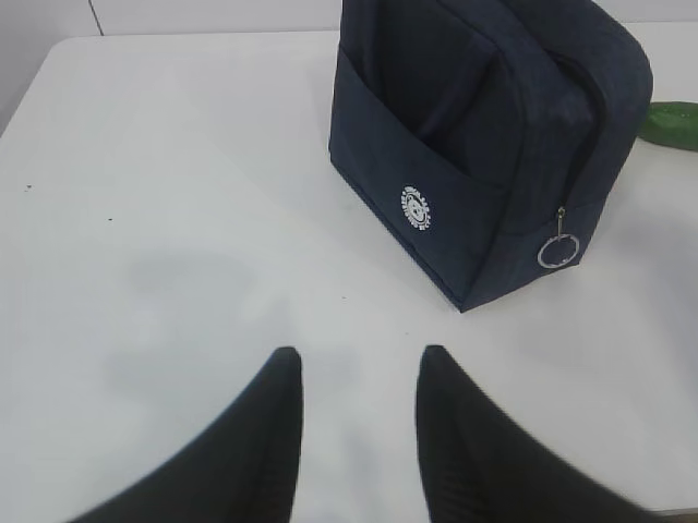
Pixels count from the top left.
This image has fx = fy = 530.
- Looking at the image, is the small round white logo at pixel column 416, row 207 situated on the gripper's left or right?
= right
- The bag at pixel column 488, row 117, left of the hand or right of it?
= right
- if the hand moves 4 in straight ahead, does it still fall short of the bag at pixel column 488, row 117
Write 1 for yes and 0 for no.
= 1
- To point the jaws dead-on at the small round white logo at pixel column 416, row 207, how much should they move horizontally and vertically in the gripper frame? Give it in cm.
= 4.4 to the right, 4.2 down
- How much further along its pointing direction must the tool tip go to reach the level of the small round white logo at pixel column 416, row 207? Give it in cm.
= 27.0
